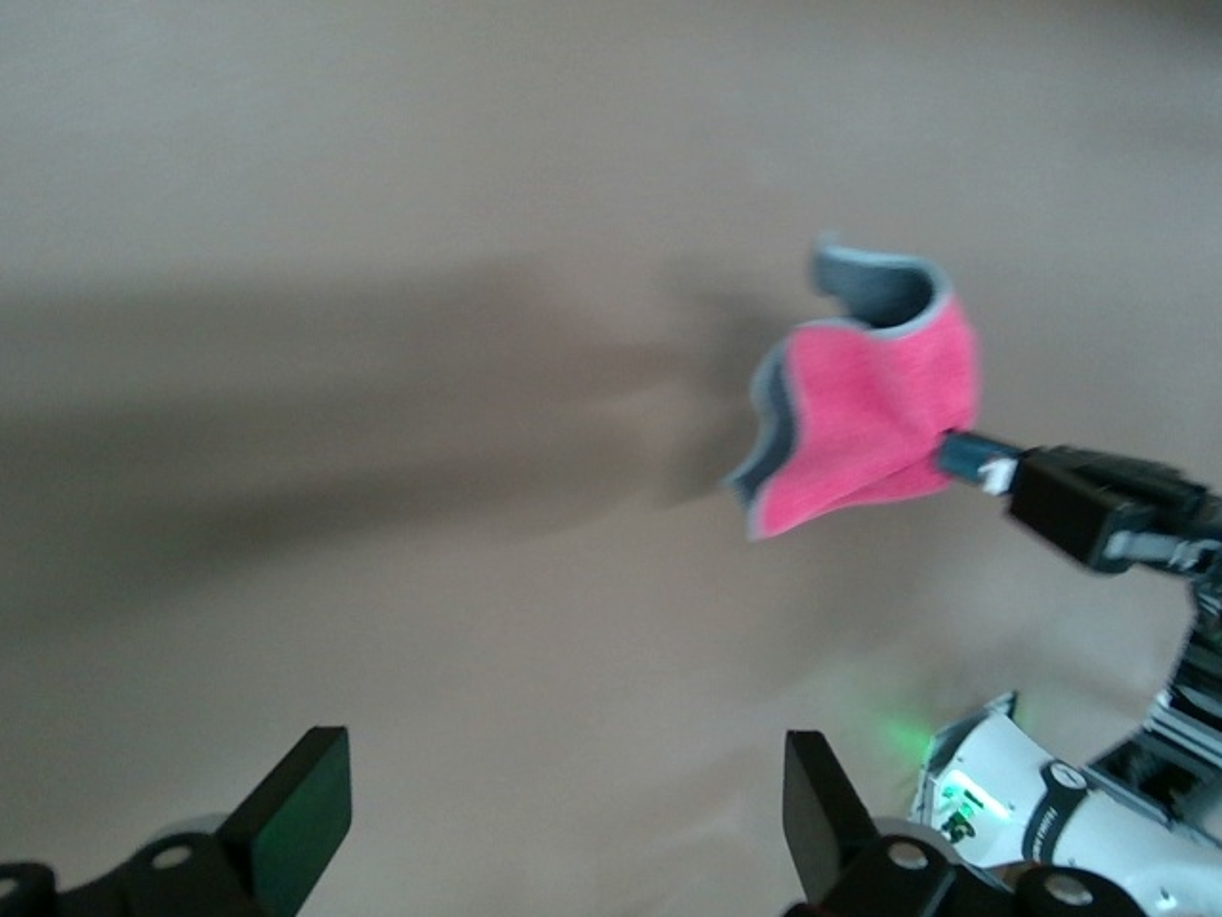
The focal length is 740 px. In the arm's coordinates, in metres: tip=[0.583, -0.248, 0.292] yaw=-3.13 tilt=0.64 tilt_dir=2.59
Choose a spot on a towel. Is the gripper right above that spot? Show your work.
Towel: at (860, 392)
Spot straight below the gripper: (303, 402)
Gap right in the picture ≈ 0.292 m
Gap up in the picture ≈ -0.016 m
Picture right, in the arm's axes = (cos(yaw), sin(yaw)) = (cos(-3.13), sin(-3.13)) = (-1.000, -0.012)
Picture up, in the arm's axes = (-sin(yaw), cos(yaw)) = (0.012, -1.000)
Move = gap right × picture right + gap up × picture up = 0.292 × (-1.000, -0.012) + (-0.016) × (0.012, -1.000) = (-0.292, 0.012) m
Goal = tip + move = (0.583, -0.248) + (-0.292, 0.012) = (0.291, -0.236) m
Length of the move = √((-0.292)² + 0.012²) = 0.292 m
Lined up (within 0.02 m)? 0.292 ≥ 0.02, so no
